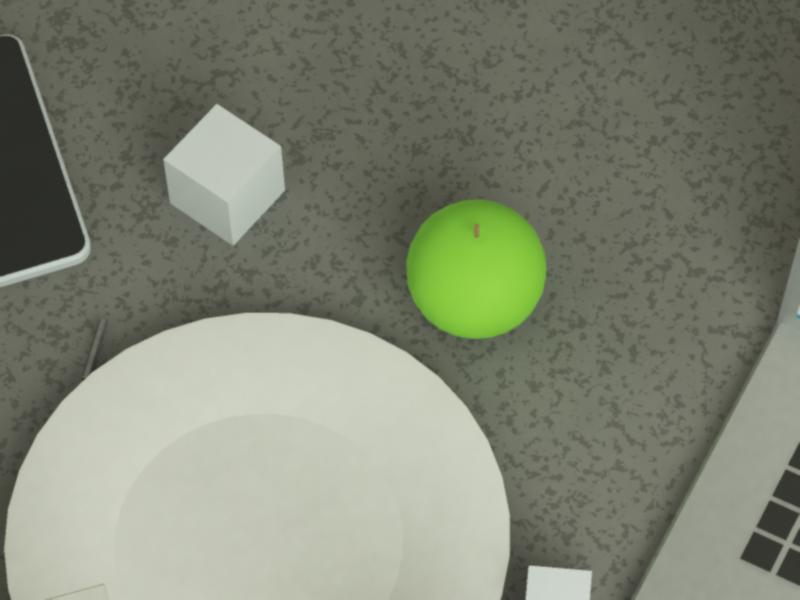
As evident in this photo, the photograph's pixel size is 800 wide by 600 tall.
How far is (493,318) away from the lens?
1.494 m

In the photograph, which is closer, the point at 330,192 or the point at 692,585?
the point at 692,585

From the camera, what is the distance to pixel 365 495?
58.55 inches

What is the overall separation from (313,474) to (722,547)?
0.671 ft

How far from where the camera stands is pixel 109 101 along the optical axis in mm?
1610

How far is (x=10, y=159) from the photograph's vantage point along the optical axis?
1583mm

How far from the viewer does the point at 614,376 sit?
4.996 feet

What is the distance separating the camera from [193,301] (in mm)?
1548

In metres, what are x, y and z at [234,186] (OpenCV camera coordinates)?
(-0.084, -0.058, 1.532)

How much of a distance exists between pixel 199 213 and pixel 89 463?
0.153 meters

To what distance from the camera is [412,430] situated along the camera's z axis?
1.497 metres

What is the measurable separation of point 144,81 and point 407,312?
201 mm

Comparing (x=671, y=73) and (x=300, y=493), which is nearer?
(x=300, y=493)

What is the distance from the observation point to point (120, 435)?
149.9 centimetres

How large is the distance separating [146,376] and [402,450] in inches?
5.31

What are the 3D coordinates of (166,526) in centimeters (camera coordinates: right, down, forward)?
(-11.5, 11.1, 148.0)
